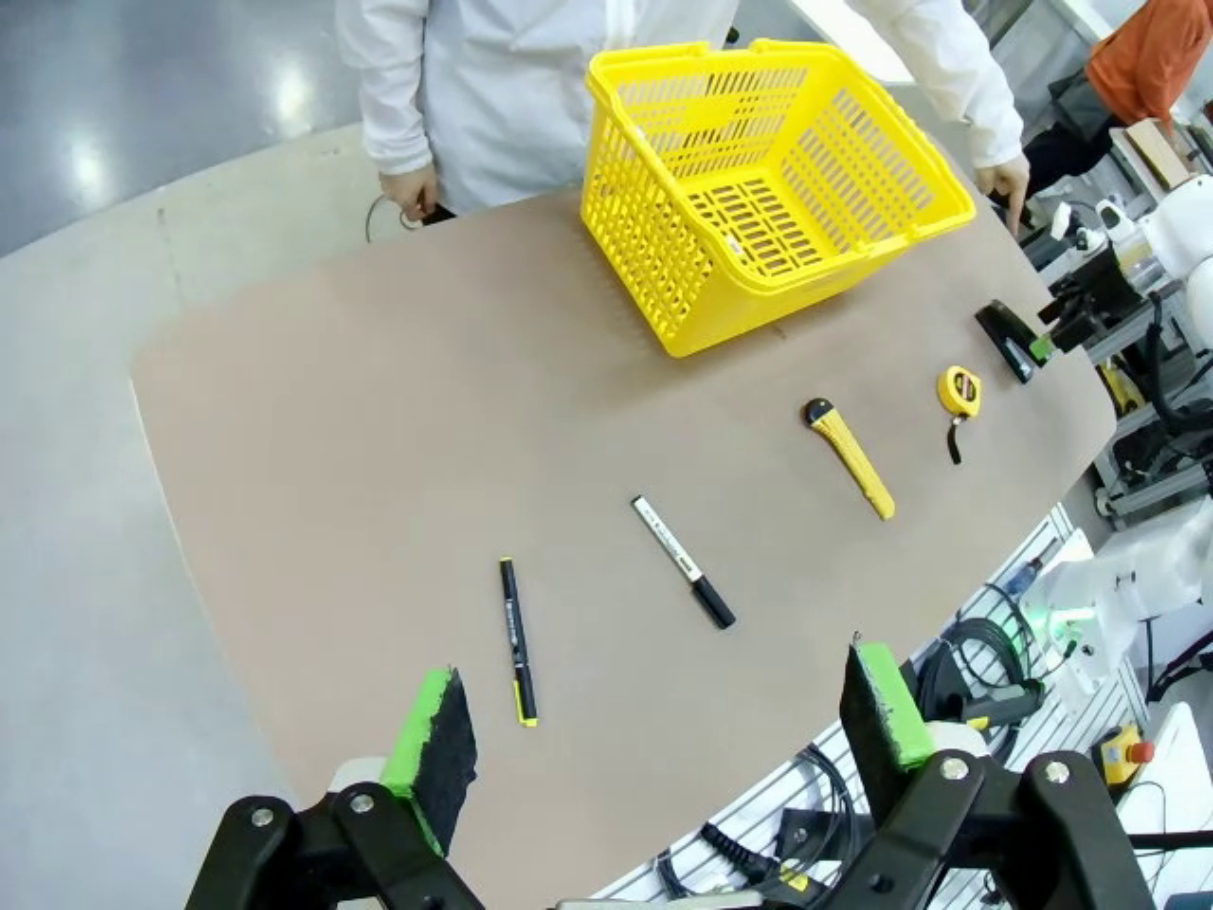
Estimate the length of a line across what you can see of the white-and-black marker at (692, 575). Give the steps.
Actual size ≈ 13.8 cm
Edges: (636, 497), (729, 626)
Apparent size = √((729 − 636)² + (626 − 497)²) = 159 px
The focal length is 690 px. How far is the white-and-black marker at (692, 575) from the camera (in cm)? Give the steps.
Distance from the camera = focal length × actual size / apparent size = 690 × 13.8 / 159 = 59.9 cm
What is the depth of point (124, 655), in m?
1.115
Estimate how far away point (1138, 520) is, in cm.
202.2
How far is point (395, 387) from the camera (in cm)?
56.5
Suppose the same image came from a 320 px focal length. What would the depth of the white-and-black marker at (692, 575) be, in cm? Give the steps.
Distance from the camera = focal length × actual size / apparent size = 320 × 13.8 / 159 = 27.8 cm
